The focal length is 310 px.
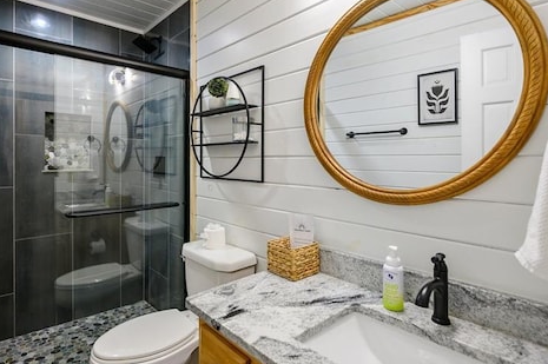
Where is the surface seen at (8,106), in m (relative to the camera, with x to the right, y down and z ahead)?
(-1.77, -0.50, 1.87)

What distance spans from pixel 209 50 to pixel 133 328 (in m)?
1.58

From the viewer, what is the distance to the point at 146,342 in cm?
141

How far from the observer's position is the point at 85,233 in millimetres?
2158

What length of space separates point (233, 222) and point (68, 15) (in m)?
1.99

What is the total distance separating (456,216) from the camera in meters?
0.93

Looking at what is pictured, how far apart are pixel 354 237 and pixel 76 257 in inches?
79.0

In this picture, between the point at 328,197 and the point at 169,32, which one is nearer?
the point at 328,197

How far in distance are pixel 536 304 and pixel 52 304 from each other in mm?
2572

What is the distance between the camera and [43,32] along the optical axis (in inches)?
78.2

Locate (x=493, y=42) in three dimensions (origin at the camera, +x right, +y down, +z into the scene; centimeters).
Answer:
(58, -37, 85)

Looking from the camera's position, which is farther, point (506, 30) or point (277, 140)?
point (277, 140)

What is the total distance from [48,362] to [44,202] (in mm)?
998

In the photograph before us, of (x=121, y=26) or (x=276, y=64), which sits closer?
(x=276, y=64)

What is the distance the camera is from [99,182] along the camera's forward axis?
205 cm

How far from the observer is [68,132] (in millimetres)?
2002

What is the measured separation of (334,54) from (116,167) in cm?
168

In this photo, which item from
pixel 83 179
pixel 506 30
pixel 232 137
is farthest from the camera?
pixel 83 179

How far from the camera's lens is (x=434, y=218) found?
96 centimetres

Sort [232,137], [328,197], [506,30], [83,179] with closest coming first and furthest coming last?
1. [506,30]
2. [328,197]
3. [232,137]
4. [83,179]

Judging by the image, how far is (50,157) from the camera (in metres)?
2.00

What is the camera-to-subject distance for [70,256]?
2.13 metres

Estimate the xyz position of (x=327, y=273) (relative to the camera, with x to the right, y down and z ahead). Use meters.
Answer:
(0.20, 0.35, 1.24)
